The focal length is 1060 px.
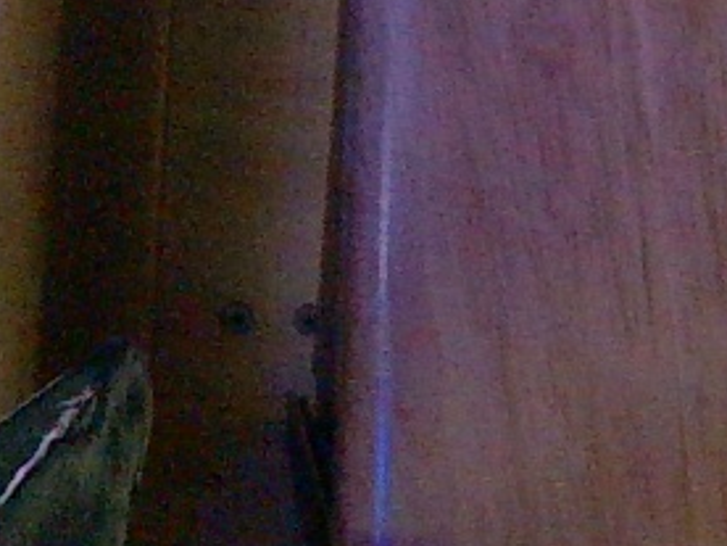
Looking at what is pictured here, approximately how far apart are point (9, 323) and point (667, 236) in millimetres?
64

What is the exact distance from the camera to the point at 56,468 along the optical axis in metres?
0.087

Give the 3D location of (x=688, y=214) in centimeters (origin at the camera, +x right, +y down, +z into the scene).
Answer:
(2.9, -0.5, 9.2)

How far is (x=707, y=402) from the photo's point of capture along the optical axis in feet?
0.303

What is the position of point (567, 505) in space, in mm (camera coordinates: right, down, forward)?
(18, 20, 93)

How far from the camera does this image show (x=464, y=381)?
9.2 centimetres

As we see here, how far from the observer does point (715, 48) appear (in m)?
0.091

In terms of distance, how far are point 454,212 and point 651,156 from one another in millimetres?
18

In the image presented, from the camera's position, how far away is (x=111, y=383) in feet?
0.314

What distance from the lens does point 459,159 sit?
9.2 centimetres

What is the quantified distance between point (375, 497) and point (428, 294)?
1.8 cm

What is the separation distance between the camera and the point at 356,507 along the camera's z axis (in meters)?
0.095

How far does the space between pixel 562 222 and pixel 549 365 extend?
1.2 centimetres

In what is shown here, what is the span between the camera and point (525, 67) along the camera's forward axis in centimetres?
9.1

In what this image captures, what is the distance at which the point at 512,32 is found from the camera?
9.1 cm

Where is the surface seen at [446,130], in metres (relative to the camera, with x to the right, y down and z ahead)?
(0.007, -0.013, 0.092)
